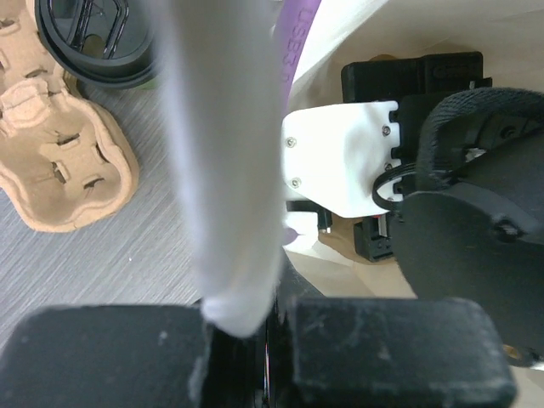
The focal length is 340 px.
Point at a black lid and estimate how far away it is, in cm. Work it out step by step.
Pixel: (99, 38)
Opposite edges: (44, 44), (150, 44)
Apparent size = 150 − 44 = 106 px
True size ≈ 7.0 cm
Distance = focal length × true size / apparent size = 340 × 7.0 / 106 = 22.5 cm
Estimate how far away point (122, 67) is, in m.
0.22
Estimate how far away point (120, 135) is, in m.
0.29
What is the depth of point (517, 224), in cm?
8.0
